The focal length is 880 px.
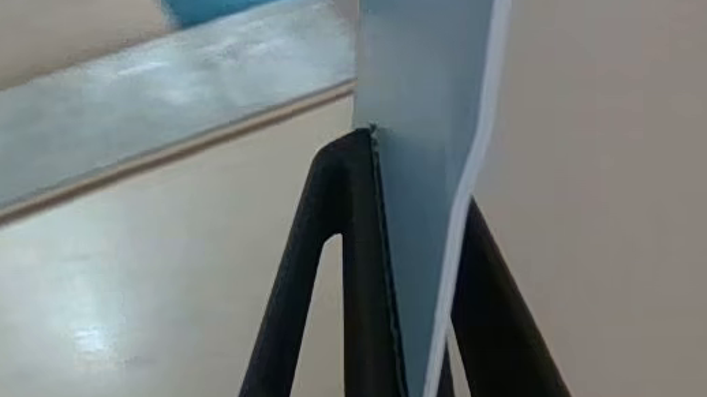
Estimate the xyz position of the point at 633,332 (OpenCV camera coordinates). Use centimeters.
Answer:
(17.4, 8.4, 56.3)

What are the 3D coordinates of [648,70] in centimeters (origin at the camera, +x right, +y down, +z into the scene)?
(16.2, -7.1, 50.0)

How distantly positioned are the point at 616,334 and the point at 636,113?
0.153 metres

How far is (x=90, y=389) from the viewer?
1036 mm

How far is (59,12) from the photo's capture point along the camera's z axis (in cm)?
143.1

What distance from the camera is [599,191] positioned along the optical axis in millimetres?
584

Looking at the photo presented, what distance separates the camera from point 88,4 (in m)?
1.447

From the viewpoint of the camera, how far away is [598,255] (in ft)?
1.959

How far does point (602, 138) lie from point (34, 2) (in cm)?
115.7

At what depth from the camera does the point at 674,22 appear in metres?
0.468

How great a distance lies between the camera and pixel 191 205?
47.44 inches

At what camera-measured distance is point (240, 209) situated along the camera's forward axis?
1205 mm

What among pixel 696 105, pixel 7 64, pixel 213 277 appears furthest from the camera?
pixel 7 64

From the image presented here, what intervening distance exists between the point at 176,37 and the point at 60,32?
19.3 cm

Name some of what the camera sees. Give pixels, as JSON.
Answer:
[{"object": "card", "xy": [436, 55]}]

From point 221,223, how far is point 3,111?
392mm

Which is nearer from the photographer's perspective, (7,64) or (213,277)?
(213,277)
